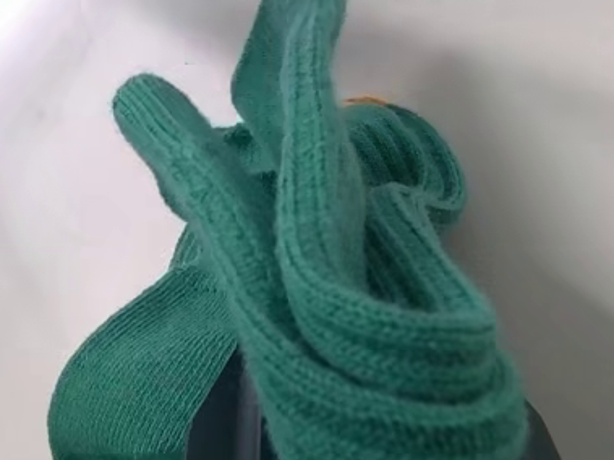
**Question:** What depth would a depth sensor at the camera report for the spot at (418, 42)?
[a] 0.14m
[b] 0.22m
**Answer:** [a]

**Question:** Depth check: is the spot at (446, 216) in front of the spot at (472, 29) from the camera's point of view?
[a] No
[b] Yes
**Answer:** [b]

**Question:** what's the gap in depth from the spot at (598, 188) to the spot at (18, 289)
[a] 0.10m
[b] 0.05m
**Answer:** [a]

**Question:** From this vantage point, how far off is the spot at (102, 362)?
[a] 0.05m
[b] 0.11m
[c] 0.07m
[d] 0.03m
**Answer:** [b]

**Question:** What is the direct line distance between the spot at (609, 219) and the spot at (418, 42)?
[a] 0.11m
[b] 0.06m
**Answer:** [b]

